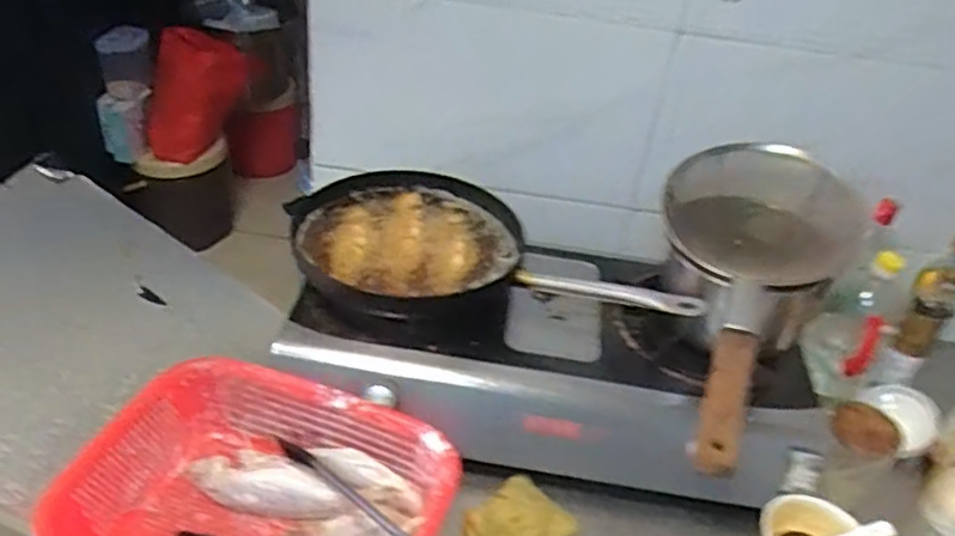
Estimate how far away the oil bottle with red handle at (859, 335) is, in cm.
104.2
